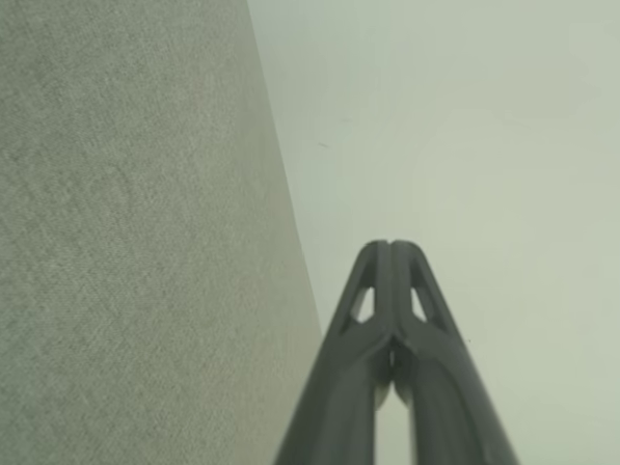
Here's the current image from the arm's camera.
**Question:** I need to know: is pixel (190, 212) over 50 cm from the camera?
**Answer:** no

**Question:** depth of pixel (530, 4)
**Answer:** About 52.7 cm.

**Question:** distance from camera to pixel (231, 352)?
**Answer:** Somewhere near 32.4 cm.

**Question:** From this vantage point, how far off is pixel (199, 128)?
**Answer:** Somewhere near 29.7 cm.

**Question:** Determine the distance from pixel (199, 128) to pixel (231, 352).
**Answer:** ~13.8 cm

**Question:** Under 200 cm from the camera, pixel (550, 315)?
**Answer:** yes

